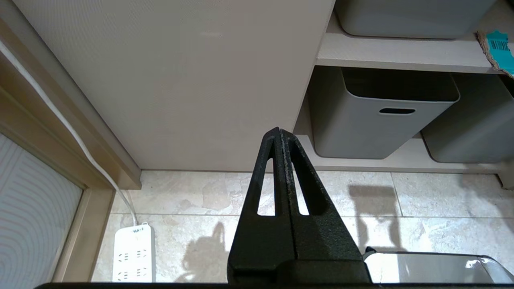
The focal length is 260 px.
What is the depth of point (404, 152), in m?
0.854
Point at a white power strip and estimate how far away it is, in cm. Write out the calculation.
Pixel: (134, 253)
Edge pixels: (114, 252), (154, 252)
Apparent size = 154 - 114 = 40 px
Real size ≈ 10.5 cm
Depth = focal length × real size / apparent size = 260 × 10.5 / 40 = 68.2 cm
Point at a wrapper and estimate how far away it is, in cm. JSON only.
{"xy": [500, 50], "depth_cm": 47.5}
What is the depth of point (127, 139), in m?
0.632
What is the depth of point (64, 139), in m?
0.536
